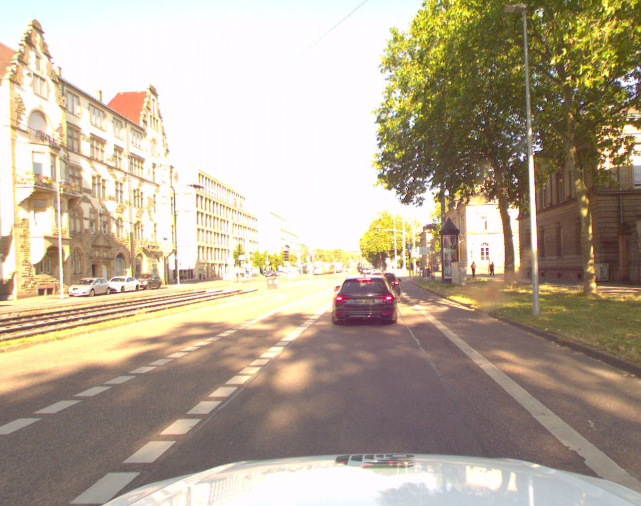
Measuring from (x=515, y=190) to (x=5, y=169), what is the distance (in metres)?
36.0

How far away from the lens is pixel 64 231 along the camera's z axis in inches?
1670

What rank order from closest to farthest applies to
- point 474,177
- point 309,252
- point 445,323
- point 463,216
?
point 445,323, point 474,177, point 309,252, point 463,216

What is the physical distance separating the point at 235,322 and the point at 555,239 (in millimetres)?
28384

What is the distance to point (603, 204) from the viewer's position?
90.4 feet

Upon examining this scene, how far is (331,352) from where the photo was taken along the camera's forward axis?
9121 millimetres

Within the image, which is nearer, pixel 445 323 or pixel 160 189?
pixel 445 323

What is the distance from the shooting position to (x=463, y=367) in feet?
23.9

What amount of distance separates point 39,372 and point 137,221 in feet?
173

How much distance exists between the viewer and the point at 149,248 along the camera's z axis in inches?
2381

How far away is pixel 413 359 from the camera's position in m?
8.16

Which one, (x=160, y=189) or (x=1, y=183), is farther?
(x=160, y=189)

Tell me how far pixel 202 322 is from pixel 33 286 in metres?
30.9

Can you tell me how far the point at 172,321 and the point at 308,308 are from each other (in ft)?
19.0

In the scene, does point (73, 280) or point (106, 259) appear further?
point (106, 259)

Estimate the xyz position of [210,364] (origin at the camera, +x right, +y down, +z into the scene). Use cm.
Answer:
(-181, 187, 837)

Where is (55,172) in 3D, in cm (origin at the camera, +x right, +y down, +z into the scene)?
(-2100, -633, 4180)

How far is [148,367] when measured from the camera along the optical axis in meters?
8.18

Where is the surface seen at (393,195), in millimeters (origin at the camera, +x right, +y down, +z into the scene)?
(4859, -3581, 30947)

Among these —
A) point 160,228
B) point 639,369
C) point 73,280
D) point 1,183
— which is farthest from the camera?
point 160,228

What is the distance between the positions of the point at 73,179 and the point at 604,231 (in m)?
43.6

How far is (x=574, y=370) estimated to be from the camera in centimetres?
680

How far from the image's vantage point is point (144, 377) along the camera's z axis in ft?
24.5
